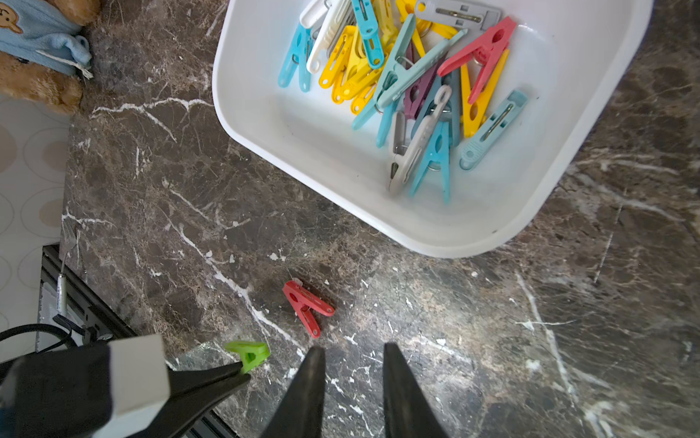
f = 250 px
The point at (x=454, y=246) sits 5.4 in from the camera.
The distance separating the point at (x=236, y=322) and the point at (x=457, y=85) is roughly 12.5 in.
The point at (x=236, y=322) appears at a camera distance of 11.9 in.
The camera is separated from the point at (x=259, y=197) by 10.9 in.
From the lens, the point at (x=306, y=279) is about 10.1 in away.
